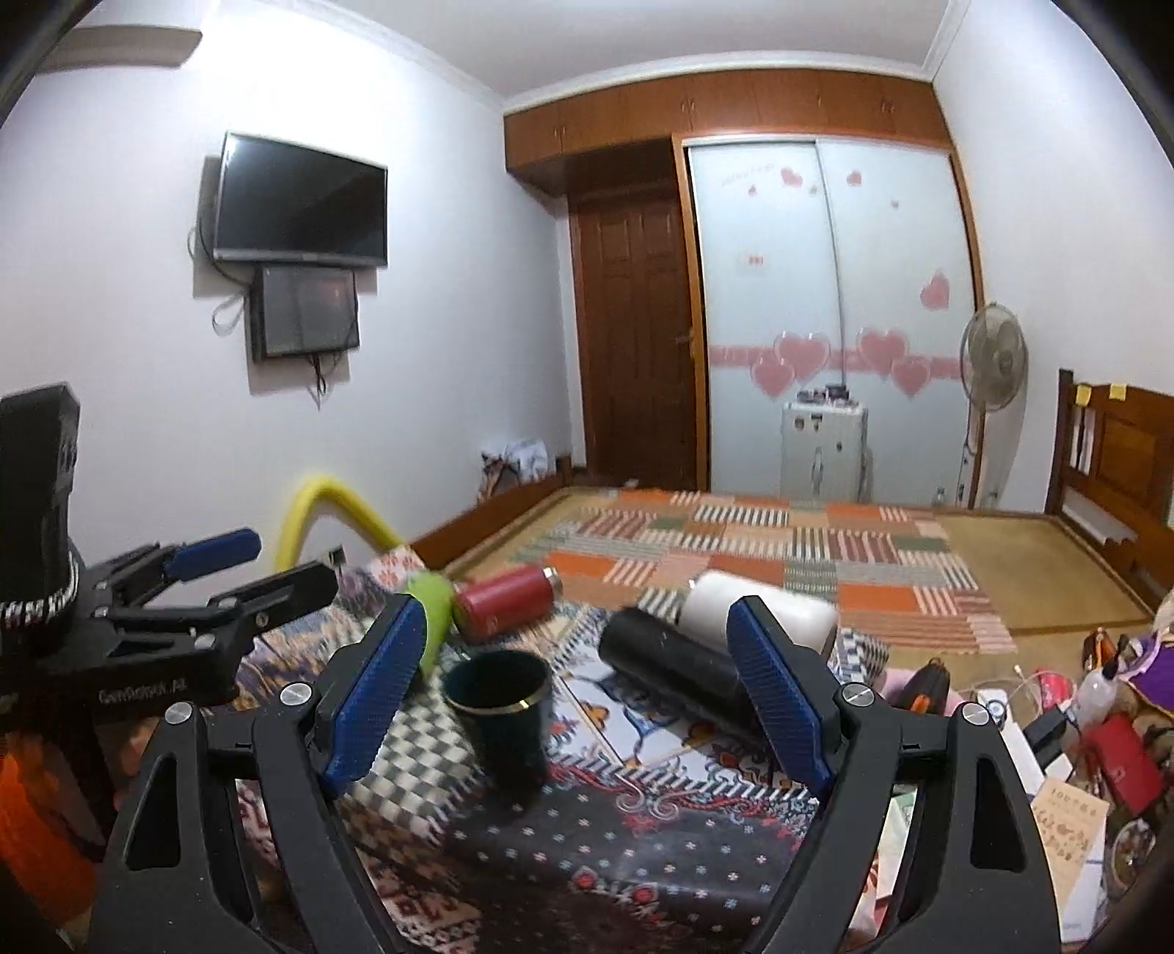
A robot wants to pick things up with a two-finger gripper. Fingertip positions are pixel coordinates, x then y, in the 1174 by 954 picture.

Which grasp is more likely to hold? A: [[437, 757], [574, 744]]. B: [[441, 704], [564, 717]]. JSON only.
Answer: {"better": "B", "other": "slips"}

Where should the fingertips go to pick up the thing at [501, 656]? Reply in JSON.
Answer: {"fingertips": [[437, 718], [566, 699]]}

